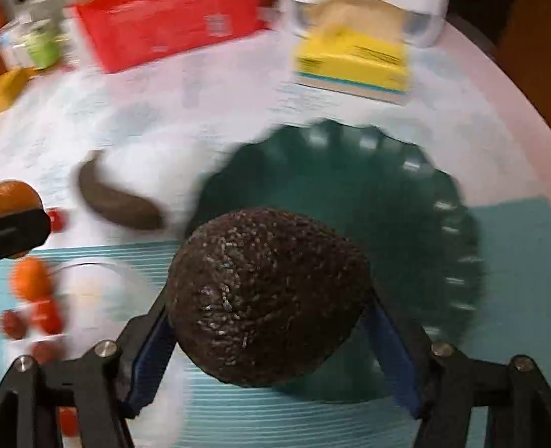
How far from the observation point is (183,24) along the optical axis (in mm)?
371

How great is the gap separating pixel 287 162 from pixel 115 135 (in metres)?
0.22

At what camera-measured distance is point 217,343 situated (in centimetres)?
8.3

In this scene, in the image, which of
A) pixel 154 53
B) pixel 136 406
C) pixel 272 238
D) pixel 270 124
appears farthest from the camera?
pixel 154 53

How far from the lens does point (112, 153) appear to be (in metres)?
0.32

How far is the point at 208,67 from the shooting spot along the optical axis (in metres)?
0.39

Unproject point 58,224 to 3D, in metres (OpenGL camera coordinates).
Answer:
(-0.218, -0.004, -0.254)

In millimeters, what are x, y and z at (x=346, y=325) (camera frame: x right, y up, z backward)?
(23, -33, -94)

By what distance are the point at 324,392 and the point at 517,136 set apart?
1.233 ft

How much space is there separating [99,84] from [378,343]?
51.6 cm

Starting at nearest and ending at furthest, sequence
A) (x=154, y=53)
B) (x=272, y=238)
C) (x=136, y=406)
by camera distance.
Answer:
1. (x=136, y=406)
2. (x=272, y=238)
3. (x=154, y=53)

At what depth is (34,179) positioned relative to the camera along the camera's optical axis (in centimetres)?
30.5

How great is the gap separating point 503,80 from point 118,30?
0.61m

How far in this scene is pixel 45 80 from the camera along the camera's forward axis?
452mm

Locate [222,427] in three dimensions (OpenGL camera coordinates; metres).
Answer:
(-0.036, -0.142, -0.178)

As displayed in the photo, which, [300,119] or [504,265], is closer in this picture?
[504,265]

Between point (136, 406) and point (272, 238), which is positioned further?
point (272, 238)

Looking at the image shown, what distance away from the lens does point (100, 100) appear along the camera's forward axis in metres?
0.38

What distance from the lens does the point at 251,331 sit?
0.270ft

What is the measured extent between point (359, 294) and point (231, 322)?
0.140ft

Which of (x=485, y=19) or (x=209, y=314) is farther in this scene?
(x=485, y=19)

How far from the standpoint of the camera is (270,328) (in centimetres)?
8.3

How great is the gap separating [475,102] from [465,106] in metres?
0.03
